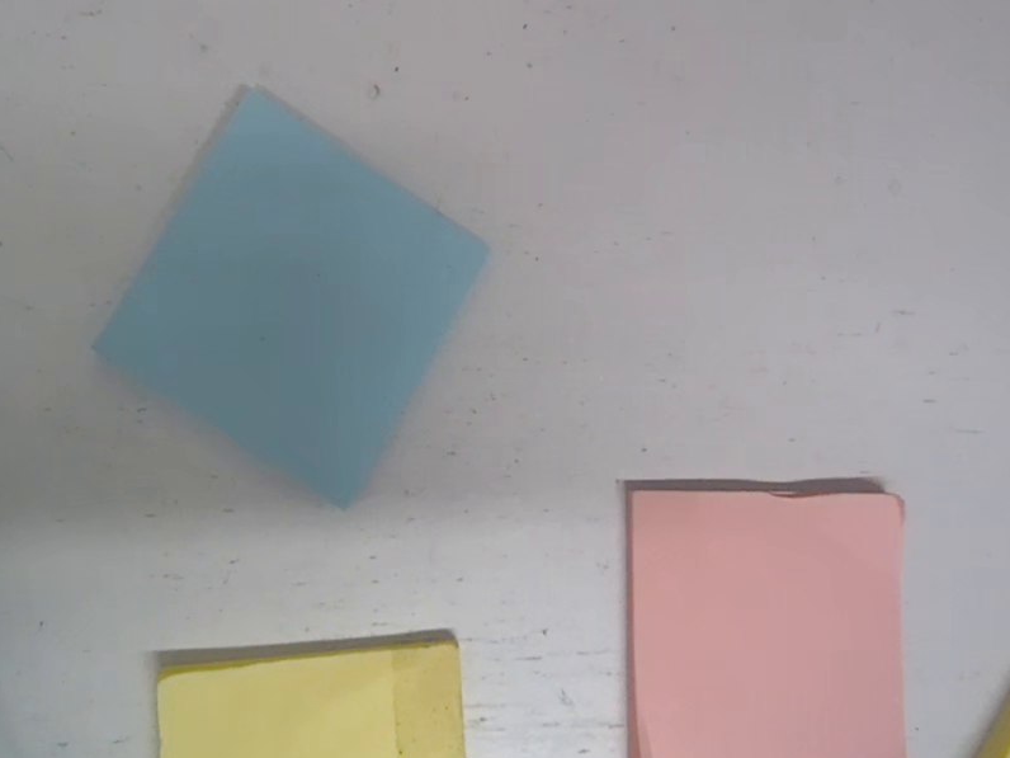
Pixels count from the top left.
If the light blue sticky note near (284, 315) should be pushed away from the pink note near (767, 701), do the fingers go on its right or left side in the camera image?
Answer: right
To wedge a folded napkin into the gap between the light blue sticky note near (284, 315) and the pink note near (767, 701), which side of the light blue sticky note near (284, 315) should it go against, from the camera's view: right or left?
Answer: right
